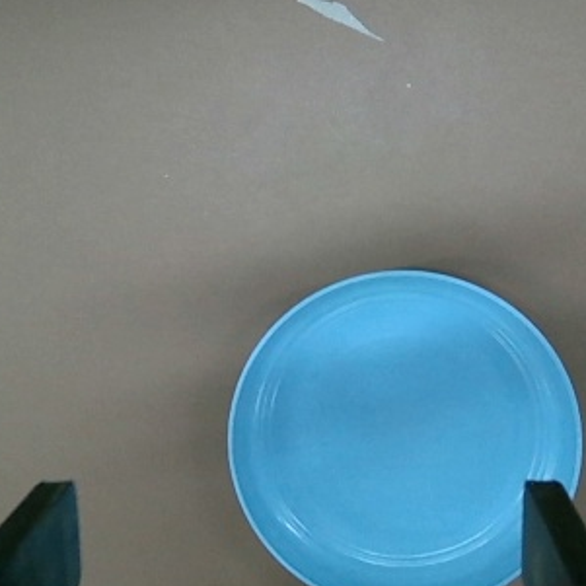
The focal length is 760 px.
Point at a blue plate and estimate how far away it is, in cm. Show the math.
Pixel: (398, 407)
Endpoints: (306, 580), (497, 298)
Span in pixels = √((497 - 306)² + (580 - 298)²) = 341 px
Real span ≈ 19.6 cm
Distance = focal length × real span / span in pixels = 760 × 19.6 / 341 = 43.7 cm
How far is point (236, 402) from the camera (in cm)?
42.1
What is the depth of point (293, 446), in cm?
44.3
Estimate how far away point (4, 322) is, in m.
0.451
